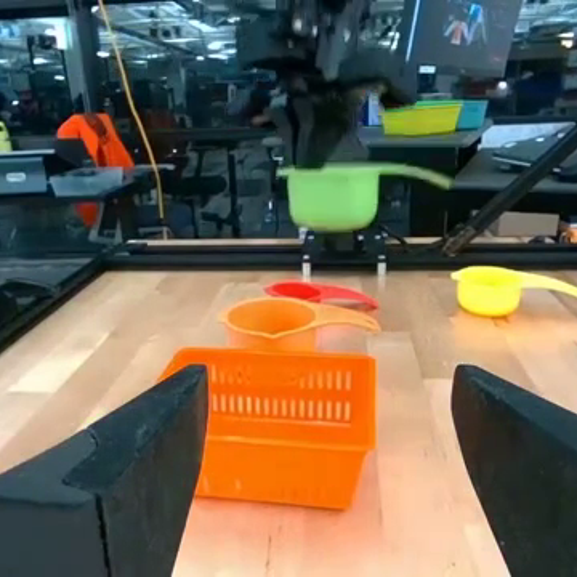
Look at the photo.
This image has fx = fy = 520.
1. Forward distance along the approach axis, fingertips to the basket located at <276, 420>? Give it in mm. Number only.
253
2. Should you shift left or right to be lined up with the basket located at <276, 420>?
left
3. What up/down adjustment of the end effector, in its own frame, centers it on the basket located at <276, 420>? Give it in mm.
down by 177
